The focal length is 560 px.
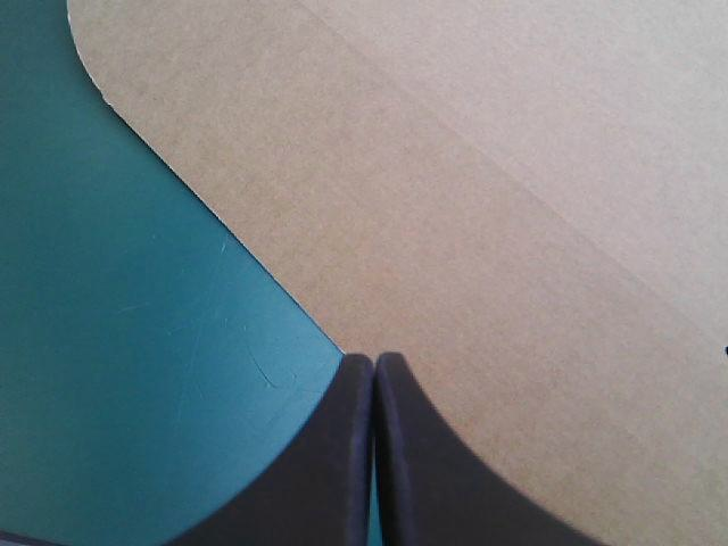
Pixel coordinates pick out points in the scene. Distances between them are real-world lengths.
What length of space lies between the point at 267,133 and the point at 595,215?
157 millimetres

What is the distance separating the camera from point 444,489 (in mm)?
71

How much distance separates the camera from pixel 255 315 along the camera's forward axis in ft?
0.79

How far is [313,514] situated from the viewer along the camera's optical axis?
6.5cm

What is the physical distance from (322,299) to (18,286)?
0.13 meters

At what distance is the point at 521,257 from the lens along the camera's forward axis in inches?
9.68

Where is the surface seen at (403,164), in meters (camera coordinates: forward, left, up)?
(0.264, -0.019, 0.039)

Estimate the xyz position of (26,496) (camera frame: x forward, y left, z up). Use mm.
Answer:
(214, 127, -95)

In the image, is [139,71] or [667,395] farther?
[139,71]

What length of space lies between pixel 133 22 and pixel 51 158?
0.09 m

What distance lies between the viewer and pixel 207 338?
9.31 inches

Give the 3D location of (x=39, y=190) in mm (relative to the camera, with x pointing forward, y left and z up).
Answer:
(265, 151, 26)

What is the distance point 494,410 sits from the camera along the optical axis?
0.737ft

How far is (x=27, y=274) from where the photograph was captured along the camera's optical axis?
9.79 inches

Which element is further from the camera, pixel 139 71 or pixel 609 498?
pixel 139 71

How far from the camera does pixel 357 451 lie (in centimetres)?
8.2

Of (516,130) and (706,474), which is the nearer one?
(706,474)

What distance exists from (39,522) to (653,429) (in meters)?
0.23

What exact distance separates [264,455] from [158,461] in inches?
1.60

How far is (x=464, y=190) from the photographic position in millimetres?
259

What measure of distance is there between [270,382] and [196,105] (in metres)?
0.14
